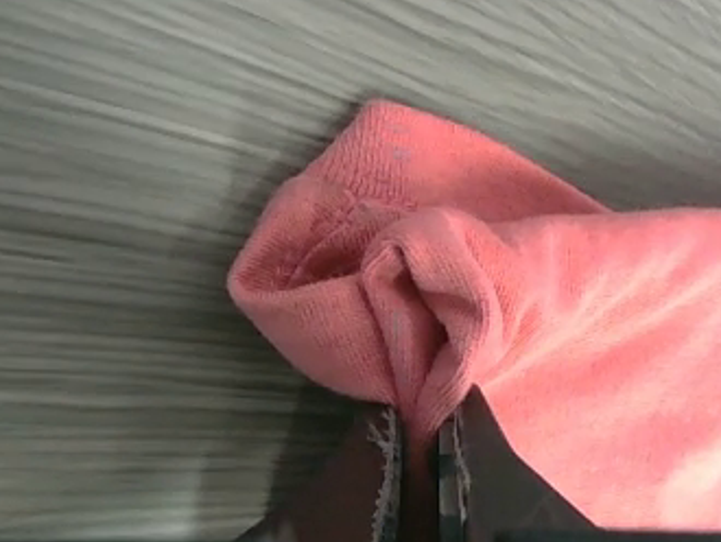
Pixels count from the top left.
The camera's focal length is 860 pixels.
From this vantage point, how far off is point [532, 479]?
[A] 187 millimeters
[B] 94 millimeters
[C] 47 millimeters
[B] 94 millimeters
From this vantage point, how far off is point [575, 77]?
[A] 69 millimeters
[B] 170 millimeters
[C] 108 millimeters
[B] 170 millimeters
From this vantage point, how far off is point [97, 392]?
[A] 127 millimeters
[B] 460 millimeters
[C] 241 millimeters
[A] 127 millimeters
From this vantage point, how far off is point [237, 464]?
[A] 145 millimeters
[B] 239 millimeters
[A] 145 millimeters
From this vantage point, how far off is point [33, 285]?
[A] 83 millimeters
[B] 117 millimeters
[B] 117 millimeters
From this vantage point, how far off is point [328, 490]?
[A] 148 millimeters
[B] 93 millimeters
[B] 93 millimeters
